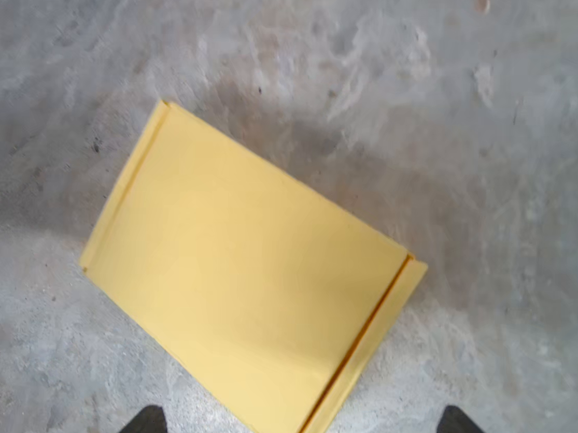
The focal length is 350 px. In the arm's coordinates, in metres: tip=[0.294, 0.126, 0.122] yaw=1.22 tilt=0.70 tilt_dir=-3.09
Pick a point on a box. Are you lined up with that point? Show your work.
Box: pixel (245, 280)
Spot straight below the gripper: (333, 376)
Offset right in the image ≈ -0.041 m
Offset up in the image ≈ 0.038 m
Image right, in the arm's axes = (cos(yaw), sin(yaw)) = (cos(1.22), sin(1.22)) = (0.344, 0.939)
Image up, in the arm's axes = (-sin(yaw), cos(yaw)) = (-0.939, 0.344)
Move = offset right × image right + offset up × image up = -0.041 × (0.344, 0.939) + 0.038 × (-0.939, 0.344) = (-0.050, -0.025) m
New position = tip + move = (0.294, 0.126) + (-0.050, -0.025) = (0.244, 0.101) m
Distance to move = √((-0.050)² + (-0.025)²) = 0.056 m
Lined up (within 0.02 m)? 0.056 ≥ 0.02, so no
